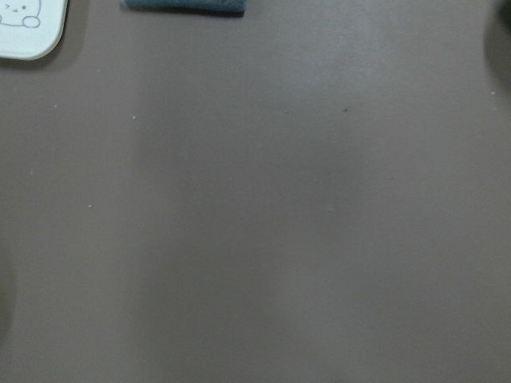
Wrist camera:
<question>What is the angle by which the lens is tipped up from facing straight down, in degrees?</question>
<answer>Around 5°</answer>
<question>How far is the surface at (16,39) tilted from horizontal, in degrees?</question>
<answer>Around 8°</answer>
